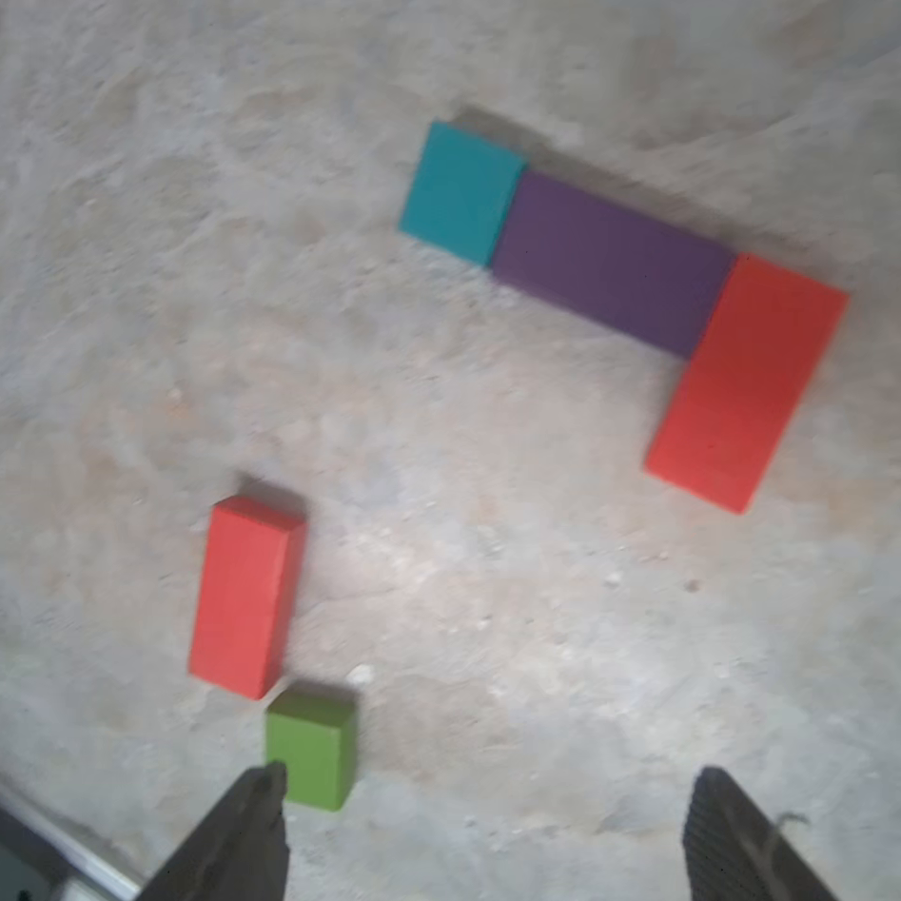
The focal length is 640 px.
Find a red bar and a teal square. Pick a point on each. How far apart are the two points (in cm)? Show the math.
Red bar: at (746, 383), depth ≈ 17.0 cm
Teal square: at (461, 193), depth ≈ 18.1 cm
Gap across the image ≈ 9.1 cm
Depth gap = 18.1 - 17.0 = 1.1 cm
Straight-line distance = √(gap across the image² + depth gap²) = √(9.1² + 1.1²) = 9.2 cm
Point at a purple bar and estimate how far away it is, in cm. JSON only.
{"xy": [614, 261], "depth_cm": 17.5}
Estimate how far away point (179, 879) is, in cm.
7.1
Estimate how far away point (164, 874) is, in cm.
7.2
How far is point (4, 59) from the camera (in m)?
0.228
